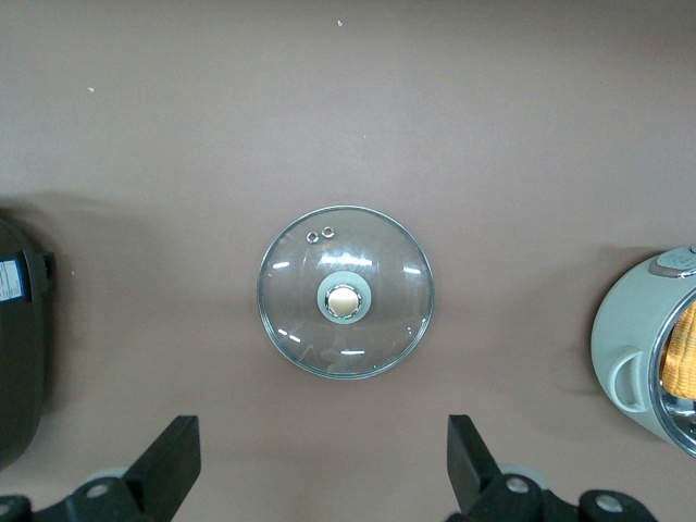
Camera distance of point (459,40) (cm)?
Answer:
52.4 cm
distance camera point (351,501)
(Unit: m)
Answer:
0.629 m
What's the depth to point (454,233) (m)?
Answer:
0.566 m
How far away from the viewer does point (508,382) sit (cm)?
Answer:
59.8 cm
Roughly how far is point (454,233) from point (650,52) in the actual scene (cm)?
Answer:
33.2 cm
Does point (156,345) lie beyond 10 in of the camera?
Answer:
yes
